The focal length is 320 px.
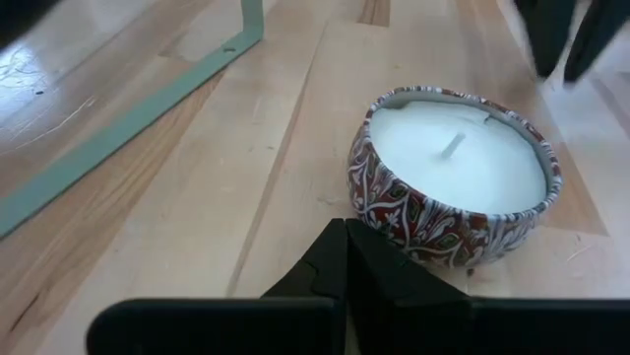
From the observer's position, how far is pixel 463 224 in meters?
0.092

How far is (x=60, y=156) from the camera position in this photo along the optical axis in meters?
0.148

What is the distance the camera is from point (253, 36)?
233 millimetres

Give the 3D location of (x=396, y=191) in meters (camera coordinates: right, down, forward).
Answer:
(0.024, 0.003, 0.098)

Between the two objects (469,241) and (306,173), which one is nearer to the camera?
(469,241)

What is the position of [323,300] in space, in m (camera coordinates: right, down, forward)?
(0.001, 0.013, 0.036)

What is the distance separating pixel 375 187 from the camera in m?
0.104

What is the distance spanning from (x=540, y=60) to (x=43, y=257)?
223 mm

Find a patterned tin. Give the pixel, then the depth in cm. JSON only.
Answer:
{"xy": [453, 177], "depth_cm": 10.7}

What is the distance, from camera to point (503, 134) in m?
0.121

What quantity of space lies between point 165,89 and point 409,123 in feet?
0.476

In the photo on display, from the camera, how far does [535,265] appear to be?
0.126 meters

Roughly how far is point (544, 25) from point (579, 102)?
98 mm

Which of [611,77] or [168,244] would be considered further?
[611,77]

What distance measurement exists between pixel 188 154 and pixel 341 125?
8.1 cm

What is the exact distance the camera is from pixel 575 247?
13.3 cm

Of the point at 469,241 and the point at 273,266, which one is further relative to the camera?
the point at 273,266

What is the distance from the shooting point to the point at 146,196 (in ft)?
0.450
